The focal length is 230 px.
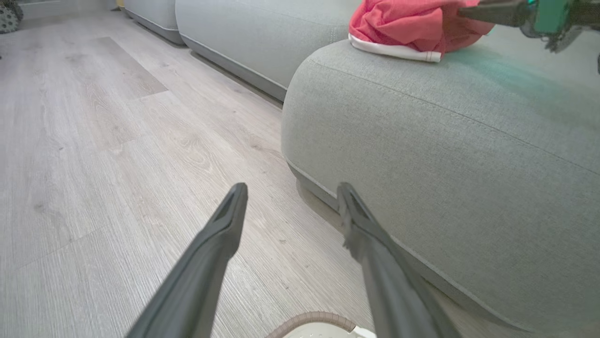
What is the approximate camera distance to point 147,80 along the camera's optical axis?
1.11 m

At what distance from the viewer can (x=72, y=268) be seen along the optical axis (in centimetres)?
42.9

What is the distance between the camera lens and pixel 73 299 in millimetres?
387

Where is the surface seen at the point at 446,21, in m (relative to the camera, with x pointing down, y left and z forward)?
(-0.194, -0.207, 0.310)

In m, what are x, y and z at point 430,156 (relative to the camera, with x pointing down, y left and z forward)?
(-0.006, -0.172, 0.295)

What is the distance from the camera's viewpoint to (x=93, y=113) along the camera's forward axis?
0.85m

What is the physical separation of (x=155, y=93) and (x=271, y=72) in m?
0.55

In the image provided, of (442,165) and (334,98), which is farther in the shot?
(334,98)

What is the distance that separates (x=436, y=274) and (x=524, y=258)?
12.8cm

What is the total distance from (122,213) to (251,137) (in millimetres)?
415

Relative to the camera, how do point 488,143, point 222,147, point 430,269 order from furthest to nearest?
point 222,147 → point 430,269 → point 488,143

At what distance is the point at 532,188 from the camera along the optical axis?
240 millimetres

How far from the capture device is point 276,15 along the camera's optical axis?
2.550 ft

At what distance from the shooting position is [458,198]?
0.29 m

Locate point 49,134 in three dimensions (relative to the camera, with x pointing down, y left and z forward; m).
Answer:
(-0.092, 0.853, 0.745)

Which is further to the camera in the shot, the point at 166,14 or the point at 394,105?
the point at 166,14

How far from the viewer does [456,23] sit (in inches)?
12.36

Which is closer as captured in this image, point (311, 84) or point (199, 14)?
point (311, 84)

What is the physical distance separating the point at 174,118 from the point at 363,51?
2.443ft

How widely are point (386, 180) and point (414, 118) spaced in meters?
0.10

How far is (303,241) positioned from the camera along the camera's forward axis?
506 mm

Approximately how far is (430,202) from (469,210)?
4.6 centimetres

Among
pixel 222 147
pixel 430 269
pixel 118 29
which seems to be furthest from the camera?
pixel 118 29
